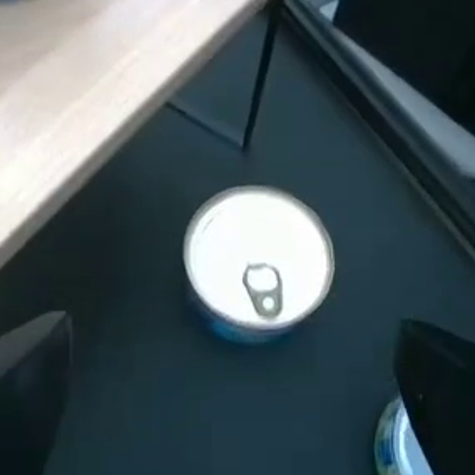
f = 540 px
The physical width of the blue-sided tin at pixel (258, 266) comes out to 9 centimetres.
The blue-sided tin at pixel (258, 266) is at a depth of 30 centimetres.
